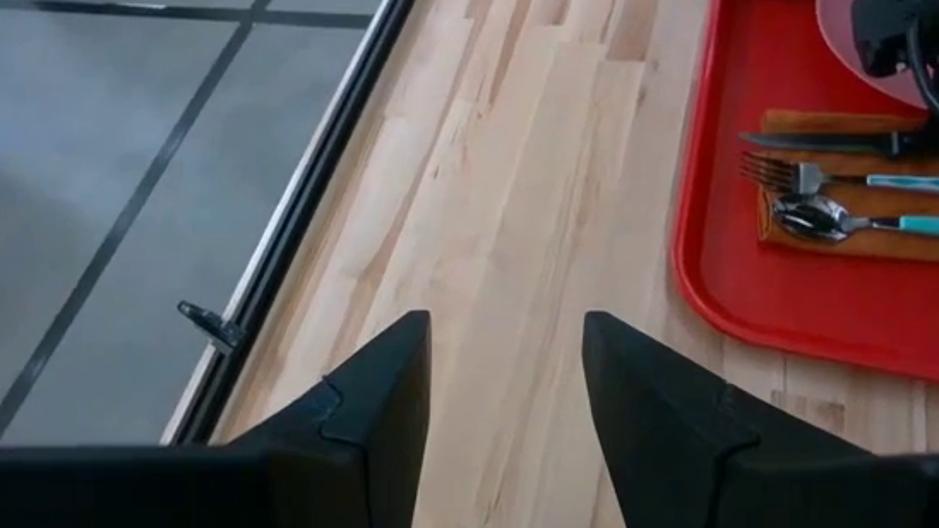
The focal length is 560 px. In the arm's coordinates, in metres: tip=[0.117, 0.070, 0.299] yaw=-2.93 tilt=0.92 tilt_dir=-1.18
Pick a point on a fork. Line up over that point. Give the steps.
Fork: pixel (787, 177)
Going straight down, the gripper lands at: (589, 511)
Offset right in the picture ≈ 0.180 m
Offset up in the picture ≈ 0.228 m
Picture right, in the arm's axes = (cos(yaw), sin(yaw)) = (cos(-2.93), sin(-2.93)) = (-0.978, -0.210)
Picture up, in the arm's axes = (-sin(yaw), cos(yaw)) = (0.210, -0.978)
Move = offset right × picture right + offset up × picture up = 0.180 × (-0.978, -0.210) + 0.228 × (0.210, -0.978) = (-0.128, -0.261) m
Goal = tip + move = (0.117, 0.070) + (-0.128, -0.261) = (-0.011, -0.191) m
Distance to move = √((-0.128)² + (-0.261)²) = 0.291 m
Lined up already (within 0.02 m)? 0.291 ≥ 0.02, so no
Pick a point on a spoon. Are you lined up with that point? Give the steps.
Spoon: pixel (813, 216)
Going straight down, the gripper lands at: (589, 511)
Offset right in the picture ≈ 0.187 m
Offset up in the picture ≈ 0.191 m
Picture right, in the arm's axes = (cos(yaw), sin(yaw)) = (cos(-2.93), sin(-2.93)) = (-0.978, -0.210)
Picture up, in the arm's axes = (-sin(yaw), cos(yaw)) = (0.210, -0.978)
Move = offset right × picture right + offset up × picture up = 0.187 × (-0.978, -0.210) + 0.191 × (0.210, -0.978) = (-0.143, -0.226) m
Goal = tip + move = (0.117, 0.070) + (-0.143, -0.226) = (-0.026, -0.156) m
Distance to move = √((-0.143)² + (-0.226)²) = 0.267 m
Lined up (within 0.02 m)? 0.267 ≥ 0.02, so no
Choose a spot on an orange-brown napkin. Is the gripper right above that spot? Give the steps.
Orange-brown napkin: pixel (869, 203)
Going straight down, the gripper lands at: (589, 511)
Offset right in the picture ≈ 0.229 m
Offset up in the picture ≈ 0.198 m
Picture right, in the arm's axes = (cos(yaw), sin(yaw)) = (cos(-2.93), sin(-2.93)) = (-0.978, -0.210)
Picture up, in the arm's axes = (-sin(yaw), cos(yaw)) = (0.210, -0.978)
Move = offset right × picture right + offset up × picture up = 0.229 × (-0.978, -0.210) + 0.198 × (0.210, -0.978) = (-0.182, -0.242) m
Goal = tip + move = (0.117, 0.070) + (-0.182, -0.242) = (-0.065, -0.172) m
Distance to move = √((-0.182)² + (-0.242)²) = 0.303 m
Lined up (within 0.02 m)? 0.303 ≥ 0.02, so no
